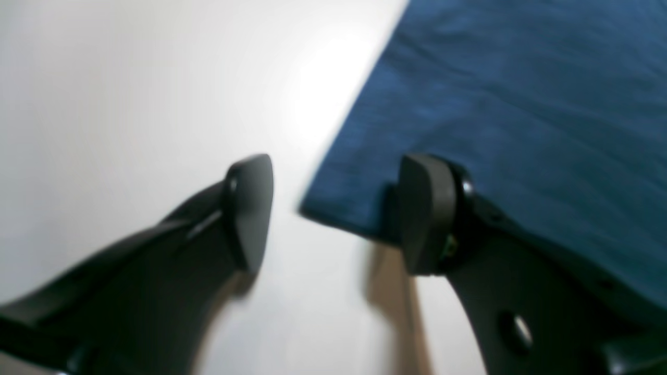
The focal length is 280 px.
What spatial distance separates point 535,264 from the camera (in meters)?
0.060

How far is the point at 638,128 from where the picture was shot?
147 millimetres

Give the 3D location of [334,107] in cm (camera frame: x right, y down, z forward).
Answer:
(-0.2, -3.9, 13.4)

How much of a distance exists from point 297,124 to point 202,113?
0.042 meters

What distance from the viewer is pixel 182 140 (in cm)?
12.3

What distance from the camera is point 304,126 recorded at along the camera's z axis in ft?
0.427

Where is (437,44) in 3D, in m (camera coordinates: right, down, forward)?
(0.051, -0.076, 0.147)

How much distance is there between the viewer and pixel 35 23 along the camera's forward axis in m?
0.127

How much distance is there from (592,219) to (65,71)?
0.833 feet

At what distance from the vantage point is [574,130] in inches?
5.69

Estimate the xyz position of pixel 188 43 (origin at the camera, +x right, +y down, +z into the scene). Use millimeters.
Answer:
(-70, -69, 131)

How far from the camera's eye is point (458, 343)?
0.387 ft

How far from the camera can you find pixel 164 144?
12.2 centimetres

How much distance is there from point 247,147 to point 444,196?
0.087 m

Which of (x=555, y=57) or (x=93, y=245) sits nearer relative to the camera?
(x=93, y=245)

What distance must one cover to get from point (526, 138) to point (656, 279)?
0.089 m

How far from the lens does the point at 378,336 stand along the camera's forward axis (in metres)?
0.116

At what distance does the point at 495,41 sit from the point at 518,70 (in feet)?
0.063

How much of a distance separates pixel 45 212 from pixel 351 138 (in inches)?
5.12
